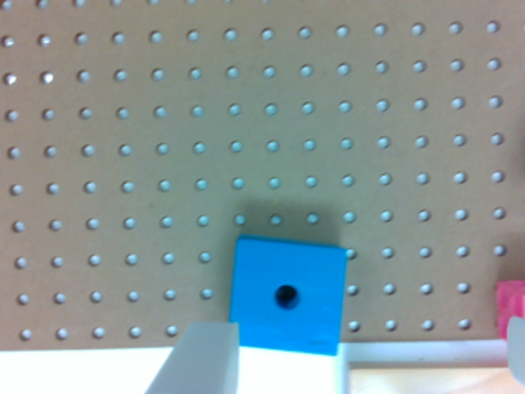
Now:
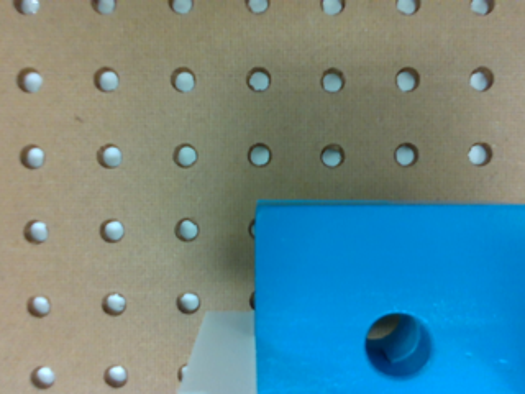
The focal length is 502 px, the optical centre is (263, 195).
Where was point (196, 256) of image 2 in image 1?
[208, 271]
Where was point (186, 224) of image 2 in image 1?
[203, 254]
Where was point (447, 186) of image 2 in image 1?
[333, 233]
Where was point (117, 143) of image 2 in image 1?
[169, 216]
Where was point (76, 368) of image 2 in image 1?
[150, 327]
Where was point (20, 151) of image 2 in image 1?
[122, 221]
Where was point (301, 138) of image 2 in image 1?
[259, 211]
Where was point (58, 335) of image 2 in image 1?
[141, 311]
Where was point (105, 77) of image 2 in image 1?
[162, 184]
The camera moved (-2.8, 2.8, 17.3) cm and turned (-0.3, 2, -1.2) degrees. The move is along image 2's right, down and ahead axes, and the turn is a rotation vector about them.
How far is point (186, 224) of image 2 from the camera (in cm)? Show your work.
Match in image 1: (203, 254)
Lens distortion: small
Corrected for the turn = (203, 254) rotated by (0.3, -2, 1.2) degrees = (184, 250)
Parallax in y = 250 - 224 = 26 px
Pixels from centre = 250 - 195 = 55 px
Depth = (focal length * move down - pixels from centre * move ahead) / parallax = (502 * 2.8 - 55 * 17.3) / 26 = (1405.6 - 951.5) / 26 = 454.1 / 26 = 17.5 cm
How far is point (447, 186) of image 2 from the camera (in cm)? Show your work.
Match in image 1: (333, 233)
Lens distortion: small
Corrected for the turn = (333, 233) rotated by (0.3, -2, 1.2) degrees = (314, 231)
Parallax in x = 314 - 447 = -133 px
Pixels from centre = 314 - 263 = 51 px
Depth = (focal length * move right - pixels from centre * move ahead) / parallax = (502 * (-2.8) - 51 * 17.3) / (-133) = (-1405.6 - 882.3) / (-133) = -2287.9 / (-133) = 17.2 cm
